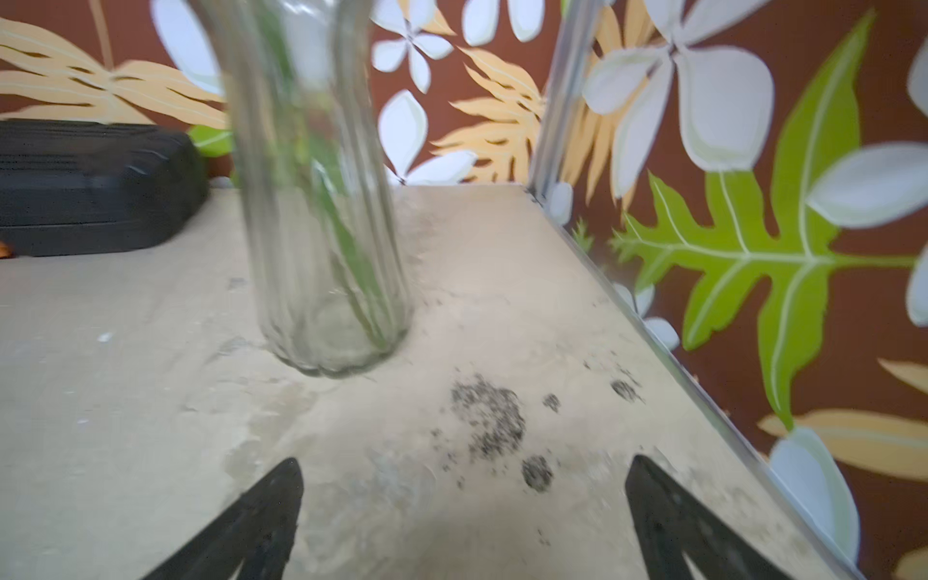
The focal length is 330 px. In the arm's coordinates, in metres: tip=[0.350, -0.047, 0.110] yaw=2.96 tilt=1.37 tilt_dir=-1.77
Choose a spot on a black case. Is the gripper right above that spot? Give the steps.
Black case: at (101, 188)
Where the gripper would land: (444, 576)
Offset right in the image ≈ -0.289 m
Offset up in the image ≈ 0.202 m
Image right, in the arm's axes = (cos(yaw), sin(yaw)) = (cos(2.96), sin(2.96)) = (-0.984, 0.181)
Image up, in the arm's axes = (-sin(yaw), cos(yaw)) = (-0.181, -0.984)
Move = offset right · image right + offset up · image up = -0.289 · (-0.984, 0.181) + 0.202 · (-0.181, -0.984) = (0.248, -0.251) m
New position = tip + move = (0.350, -0.047) + (0.248, -0.251) = (0.598, -0.298) m
Length of the move = √(0.248² + (-0.251)²) = 0.353 m
Lined up (within 0.02 m)? 0.353 ≥ 0.02, so no
